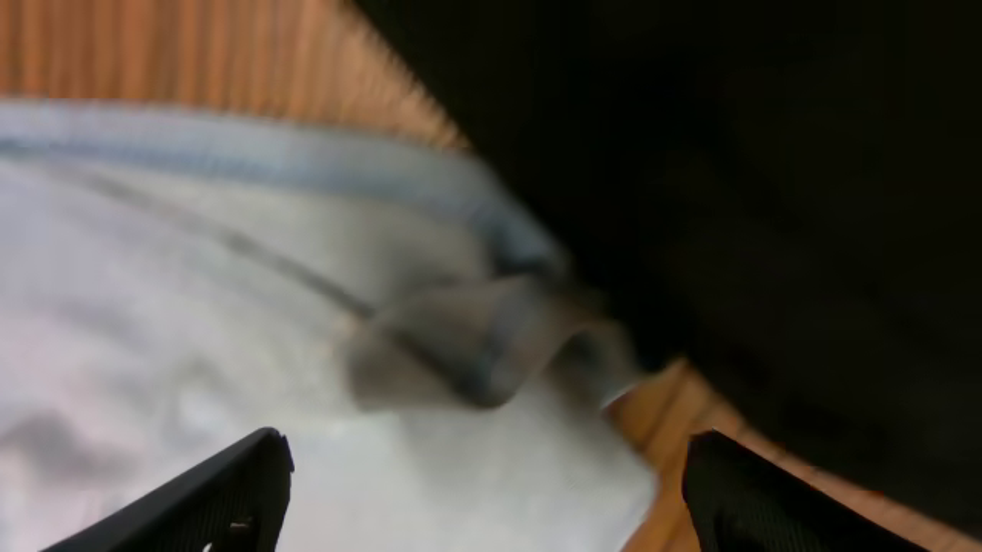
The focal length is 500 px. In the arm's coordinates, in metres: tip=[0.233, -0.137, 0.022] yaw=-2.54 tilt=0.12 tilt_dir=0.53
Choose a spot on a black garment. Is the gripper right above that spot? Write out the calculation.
Black garment: pixel (731, 140)
Spot straight below the gripper: (499, 381)
Error right in the picture: about 0.042 m
Error up in the picture: about 0.056 m
Picture right, in the arm's axes = (cos(yaw), sin(yaw)) = (cos(-2.54), sin(-2.54)) = (-0.824, -0.566)
Picture up, in the arm's axes = (-sin(yaw), cos(yaw)) = (0.566, -0.824)
Move = error right * picture right + error up * picture up = 0.042 * (-0.824, -0.566) + 0.056 * (0.566, -0.824) = (-0.003, -0.070) m
Target = tip + move = (0.233, -0.137) + (-0.003, -0.070) = (0.230, -0.207) m
Length of the move = sqrt((-0.003)^2 + (-0.070)^2) = 0.070 m
Lined up (within 0.02 m)? 0.070 >= 0.02, so no
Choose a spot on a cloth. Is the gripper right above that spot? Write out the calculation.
Cloth: pixel (212, 285)
Spot straight below the gripper: (499, 381)
Error right in the picture: about -0.074 m
Error up in the picture: about 0.017 m
Picture right, in the arm's axes = (cos(yaw), sin(yaw)) = (cos(-2.54), sin(-2.54)) = (-0.824, -0.566)
Picture up, in the arm's axes = (-sin(yaw), cos(yaw)) = (0.566, -0.824)
Move = error right * picture right + error up * picture up = -0.074 * (-0.824, -0.566) + 0.017 * (0.566, -0.824) = (0.071, 0.028) m
Target = tip + move = (0.233, -0.137) + (0.071, 0.028) = (0.304, -0.109) m
Length of the move = sqrt(0.071^2 + 0.028^2) = 0.076 m
Lined up (within 0.02 m)? 0.076 >= 0.02, so no
